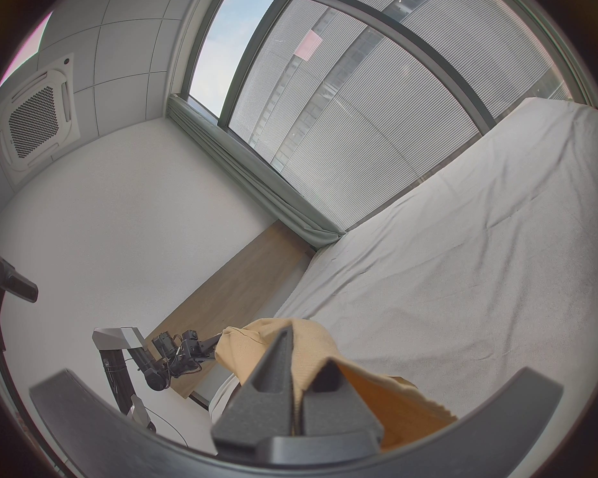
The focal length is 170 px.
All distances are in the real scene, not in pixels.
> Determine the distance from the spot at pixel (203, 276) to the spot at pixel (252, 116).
141.6 centimetres
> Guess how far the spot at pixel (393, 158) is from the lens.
98.4 centimetres
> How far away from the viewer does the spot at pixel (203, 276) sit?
100.5 centimetres
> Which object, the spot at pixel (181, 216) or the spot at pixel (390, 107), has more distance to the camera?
the spot at pixel (181, 216)
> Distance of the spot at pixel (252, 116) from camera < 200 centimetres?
yes
